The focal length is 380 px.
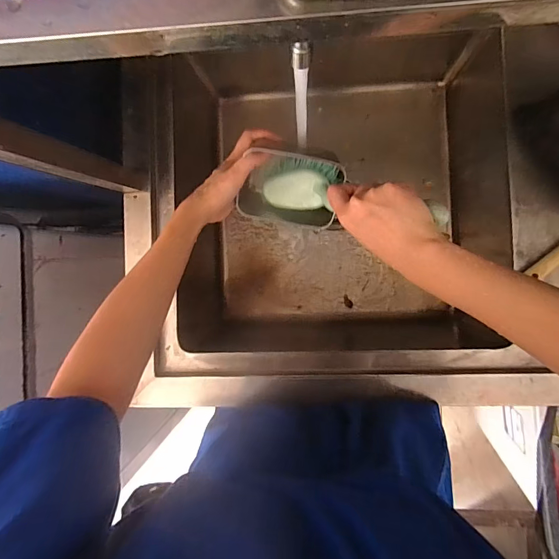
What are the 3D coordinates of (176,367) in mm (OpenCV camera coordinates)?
(-153, 128, 600)

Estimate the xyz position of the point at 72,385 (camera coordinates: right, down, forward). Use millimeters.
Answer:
(-177, 88, 348)

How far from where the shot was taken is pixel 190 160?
25.24 inches

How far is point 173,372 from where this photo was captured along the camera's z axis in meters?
0.599

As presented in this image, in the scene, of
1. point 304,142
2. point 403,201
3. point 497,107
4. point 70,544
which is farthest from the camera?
point 497,107

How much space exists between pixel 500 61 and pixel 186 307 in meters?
0.677

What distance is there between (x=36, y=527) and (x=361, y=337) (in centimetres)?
62.1

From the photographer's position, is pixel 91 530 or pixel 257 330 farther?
pixel 257 330

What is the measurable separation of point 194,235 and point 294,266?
382mm

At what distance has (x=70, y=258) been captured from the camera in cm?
66.0

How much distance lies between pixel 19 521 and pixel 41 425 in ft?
0.231

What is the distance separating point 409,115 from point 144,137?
50.6 centimetres

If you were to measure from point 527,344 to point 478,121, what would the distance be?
1.565 ft

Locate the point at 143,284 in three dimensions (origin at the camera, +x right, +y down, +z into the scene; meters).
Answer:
(-0.140, 0.002, 0.401)

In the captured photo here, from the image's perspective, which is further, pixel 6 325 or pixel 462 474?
pixel 462 474

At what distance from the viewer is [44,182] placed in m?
1.298

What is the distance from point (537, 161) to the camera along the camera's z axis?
0.482 m

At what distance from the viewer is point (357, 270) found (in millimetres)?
793

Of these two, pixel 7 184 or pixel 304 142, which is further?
pixel 7 184

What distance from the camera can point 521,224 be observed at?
20.57 inches

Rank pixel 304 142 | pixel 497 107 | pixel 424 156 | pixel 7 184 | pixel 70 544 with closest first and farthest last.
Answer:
pixel 70 544 < pixel 304 142 < pixel 497 107 < pixel 424 156 < pixel 7 184

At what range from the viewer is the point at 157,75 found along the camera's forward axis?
55.9cm

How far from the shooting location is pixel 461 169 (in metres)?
0.697
